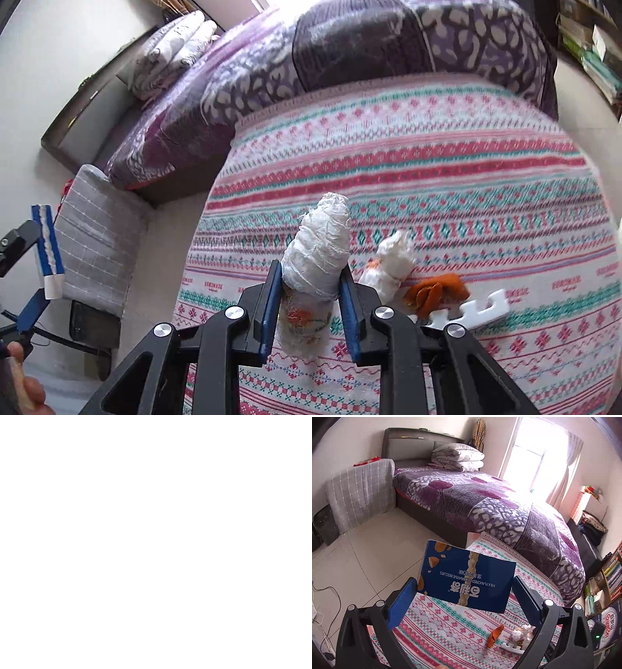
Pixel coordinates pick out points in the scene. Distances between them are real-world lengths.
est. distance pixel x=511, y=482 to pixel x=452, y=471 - 157.5 cm
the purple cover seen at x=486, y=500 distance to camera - 67.6 cm
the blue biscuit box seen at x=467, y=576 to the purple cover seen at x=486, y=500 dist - 65.5 cm
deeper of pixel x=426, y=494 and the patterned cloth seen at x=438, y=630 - pixel x=426, y=494
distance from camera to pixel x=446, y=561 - 10.9 cm
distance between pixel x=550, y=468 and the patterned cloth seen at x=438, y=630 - 278.0 cm
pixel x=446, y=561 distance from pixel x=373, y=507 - 112.4 cm
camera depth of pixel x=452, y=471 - 125.1 cm
